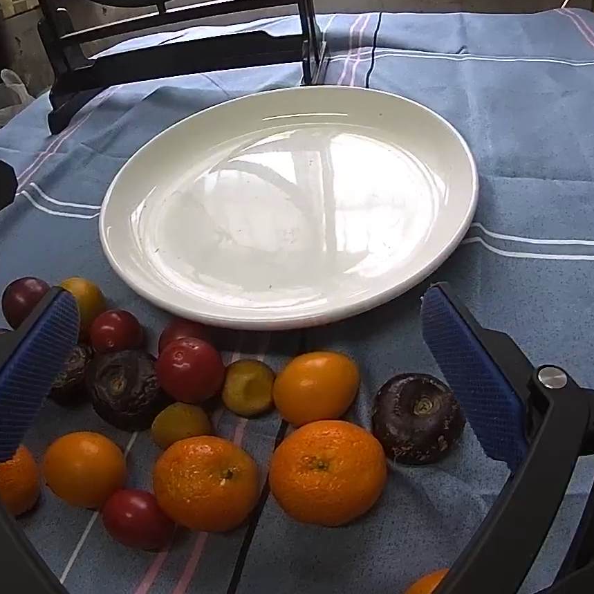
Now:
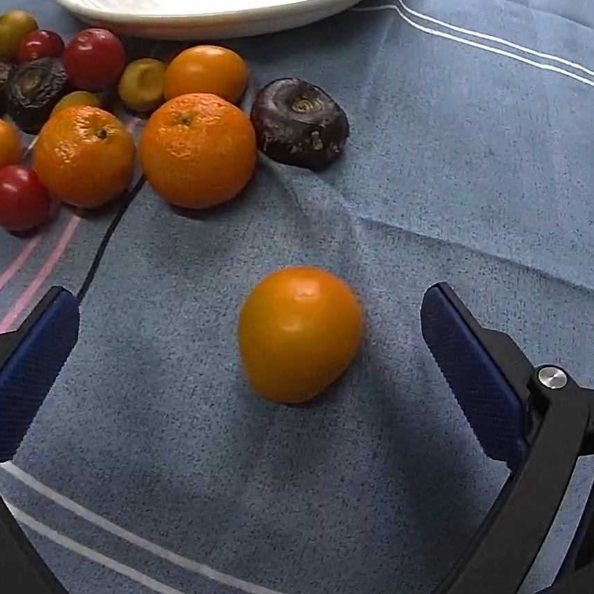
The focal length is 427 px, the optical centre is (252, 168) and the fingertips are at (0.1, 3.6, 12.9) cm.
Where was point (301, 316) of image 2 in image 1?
out of view
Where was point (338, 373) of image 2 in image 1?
out of view
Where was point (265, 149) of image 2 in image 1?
[394, 459]
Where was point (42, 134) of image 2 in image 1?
[157, 466]
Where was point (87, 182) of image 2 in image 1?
[218, 518]
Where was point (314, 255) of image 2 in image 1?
[448, 542]
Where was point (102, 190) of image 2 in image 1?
[233, 519]
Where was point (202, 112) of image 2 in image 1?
[338, 455]
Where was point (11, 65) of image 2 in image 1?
[84, 350]
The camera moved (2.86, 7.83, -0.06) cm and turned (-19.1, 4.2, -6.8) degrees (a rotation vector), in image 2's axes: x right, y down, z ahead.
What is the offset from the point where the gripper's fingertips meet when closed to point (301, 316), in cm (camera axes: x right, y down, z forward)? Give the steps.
Match in image 1: out of view, so can't triangulate
Depth by eye ≈ 10.8 cm
Right of the camera ≈ 1.3 cm
Down from the camera ≈ 3.9 cm
From the fingertips = (right, down, depth) - fingertips = (1.3, 3.9, 10.8) - (0.1, 3.6, 12.9) = (1.2, 0.3, -2.1) cm
If I closed now, would that point be between the fingertips? yes
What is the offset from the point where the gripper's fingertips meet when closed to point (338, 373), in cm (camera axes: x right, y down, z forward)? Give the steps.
Match in image 1: out of view, so can't triangulate
Depth by eye ≈ 11.0 cm
Right of the camera ≈ 2.5 cm
Down from the camera ≈ 5.8 cm
From the fingertips = (right, down, depth) - fingertips = (2.5, 5.8, 11.0) - (0.1, 3.6, 12.9) = (2.4, 2.2, -1.9) cm
If I closed now, would that point be between the fingertips? maybe
